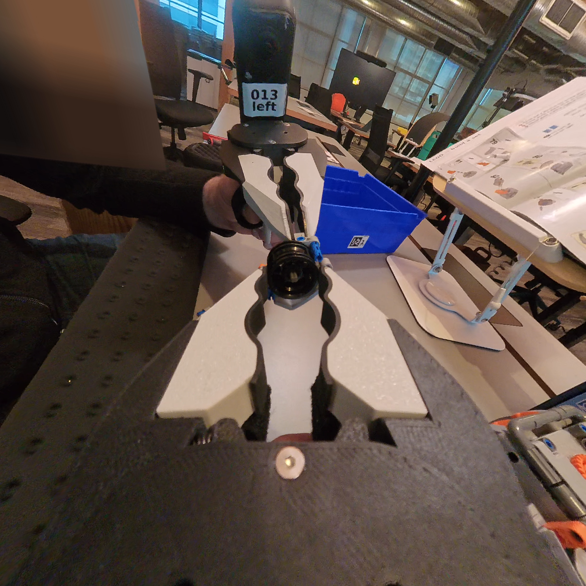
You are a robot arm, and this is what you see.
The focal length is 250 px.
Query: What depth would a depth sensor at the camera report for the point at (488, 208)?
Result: 34.5 centimeters
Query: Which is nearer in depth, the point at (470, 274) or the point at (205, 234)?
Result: the point at (205, 234)
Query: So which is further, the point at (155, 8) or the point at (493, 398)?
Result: the point at (155, 8)
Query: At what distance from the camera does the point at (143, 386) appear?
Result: 6.8 centimeters
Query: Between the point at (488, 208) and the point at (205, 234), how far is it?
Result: 41.4 centimeters
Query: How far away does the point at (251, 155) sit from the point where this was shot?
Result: 20.8 centimeters
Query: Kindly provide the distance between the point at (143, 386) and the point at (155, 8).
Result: 300.8 centimeters
